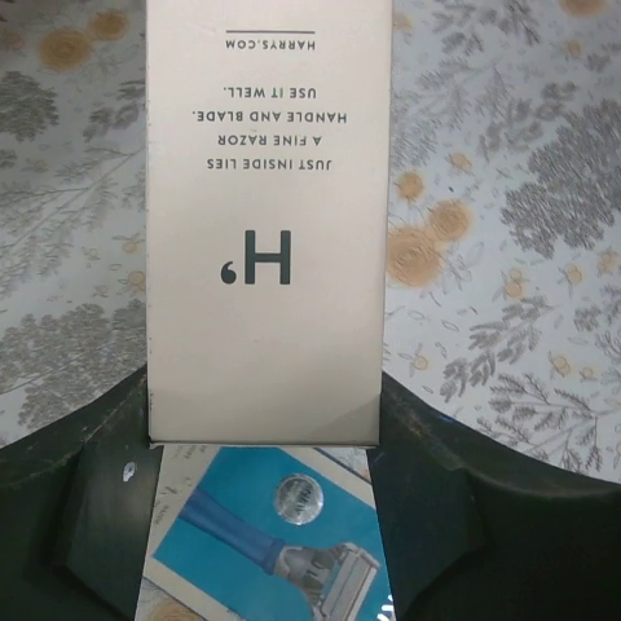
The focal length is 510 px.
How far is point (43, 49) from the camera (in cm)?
39.7
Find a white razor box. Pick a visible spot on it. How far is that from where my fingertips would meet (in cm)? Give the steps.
Where the fingertips would meet: at (264, 376), depth ≈ 14.9 cm
White razor box: at (269, 91), depth ≈ 12.1 cm
Forward = object depth - fingertip depth = 12.1 - 14.9 = -2.8 cm
Right of the fingertips ≈ 0.1 cm
Down from the fingertips ≈ -7.2 cm
Total distance = sqrt(forward^2 + right^2 + down^2) = sqrt((-2.8)^2 + 0.1^2 + (-7.2)^2) = 7.7 cm
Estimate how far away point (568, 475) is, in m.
0.076
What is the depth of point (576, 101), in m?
0.400
